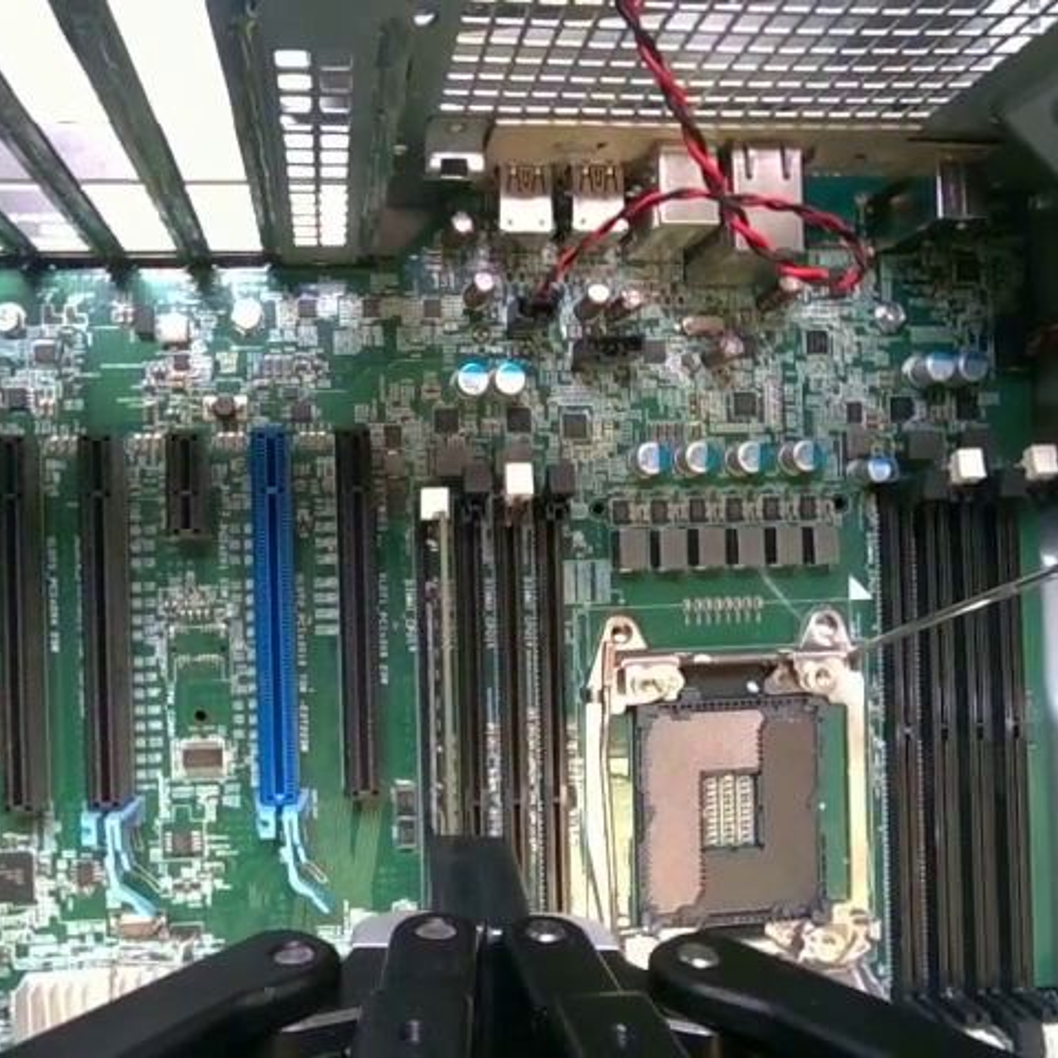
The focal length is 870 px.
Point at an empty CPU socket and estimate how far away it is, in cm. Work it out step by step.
Position in the image: (732, 794)
Edges: (724, 699), (730, 922)
Apparent size = sqrt((730 - 724)^2 + (922 - 699)^2) = 223 px
Actual size: about 5.8 cm
Depth = focal length * actual size / apparent size = 870 * 5.8 / 223 = 22.6 cm
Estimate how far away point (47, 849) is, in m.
0.21
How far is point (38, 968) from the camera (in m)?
0.21
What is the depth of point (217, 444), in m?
0.22
